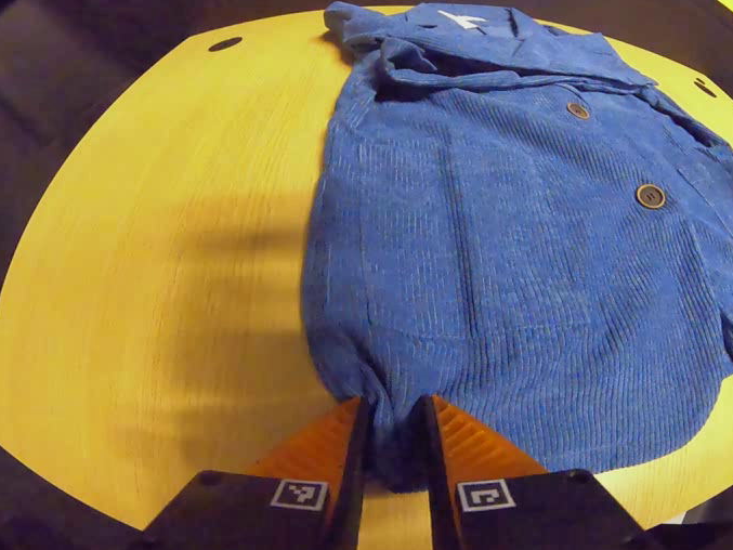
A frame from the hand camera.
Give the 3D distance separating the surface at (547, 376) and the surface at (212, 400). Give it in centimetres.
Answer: 15.8 cm or so.
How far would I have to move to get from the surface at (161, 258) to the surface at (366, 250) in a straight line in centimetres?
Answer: That's roughly 13.0 cm.
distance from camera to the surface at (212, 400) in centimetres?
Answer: I'd say 14.8 cm.
